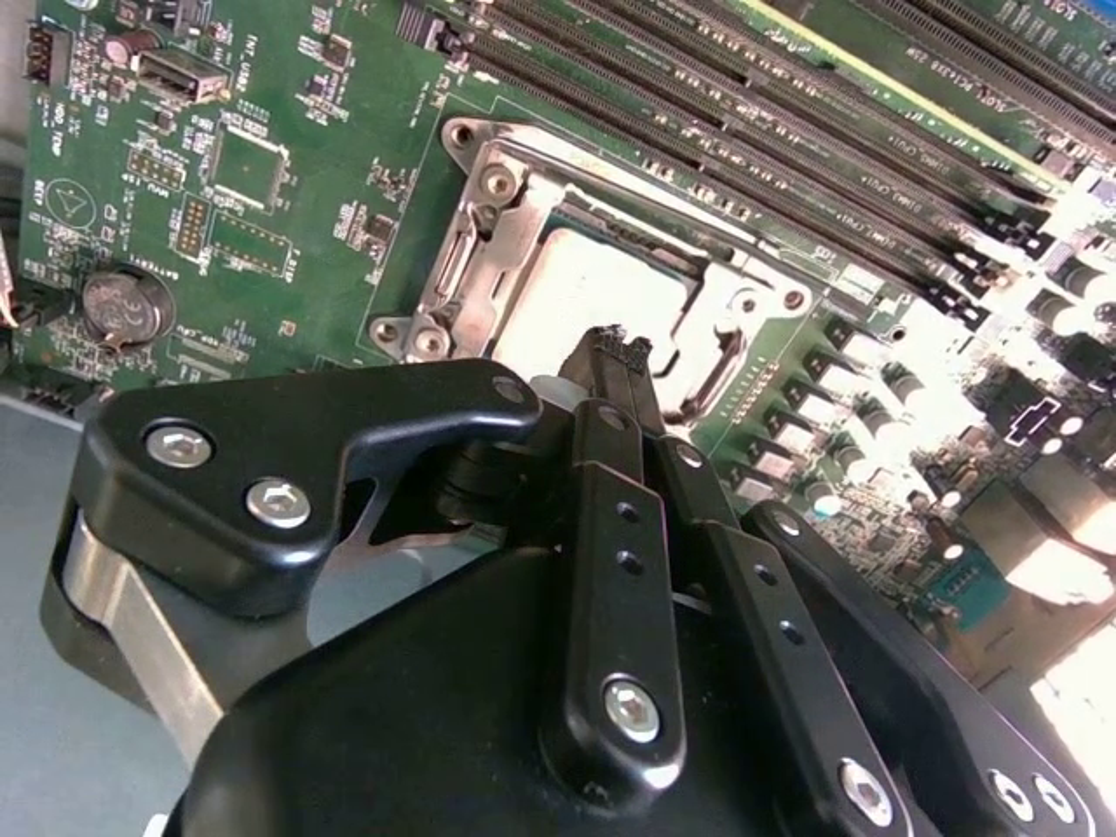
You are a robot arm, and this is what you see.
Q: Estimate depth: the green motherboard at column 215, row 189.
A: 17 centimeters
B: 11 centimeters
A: A
